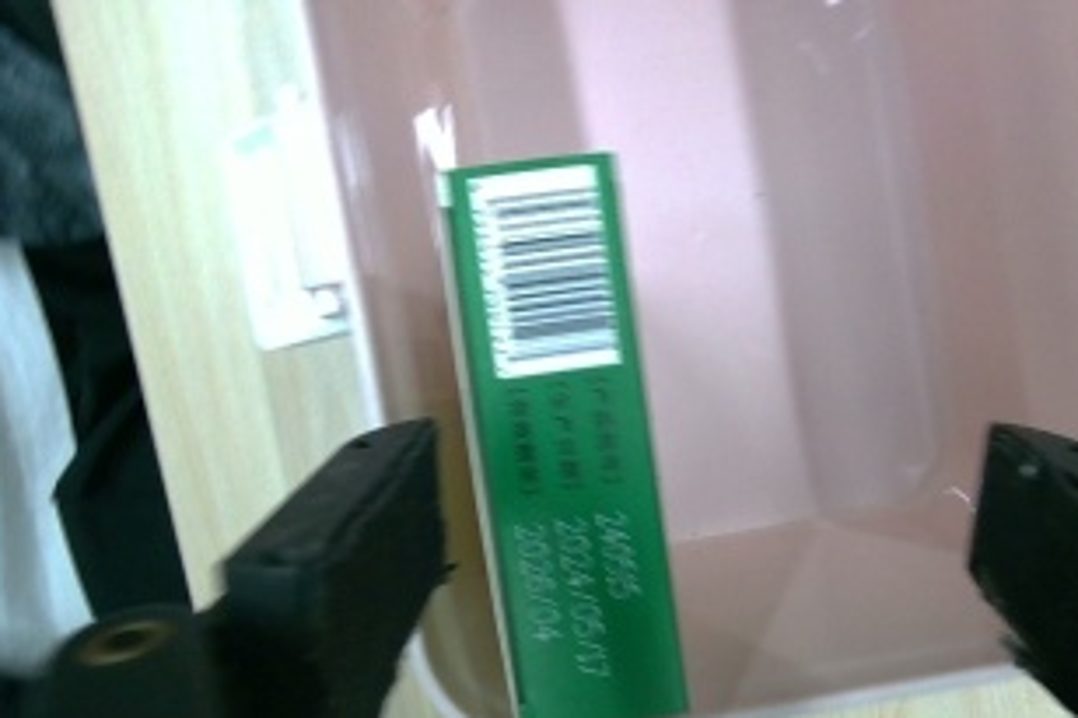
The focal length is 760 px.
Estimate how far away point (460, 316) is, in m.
0.12
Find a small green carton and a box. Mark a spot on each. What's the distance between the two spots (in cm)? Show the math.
Small green carton: pixel (554, 394), depth: about 12.4 cm
Box: pixel (953, 187), depth: about 24.8 cm
Difference across the image: about 13.7 cm
Depth difference = 24.8 - 12.4 = 12.4 cm
Straight-line distance = sqrt(difference across the image^2 + depth difference^2) = sqrt(13.7^2 + 12.4^2) = 18.5 cm
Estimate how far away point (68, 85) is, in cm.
28.9
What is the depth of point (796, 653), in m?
0.16
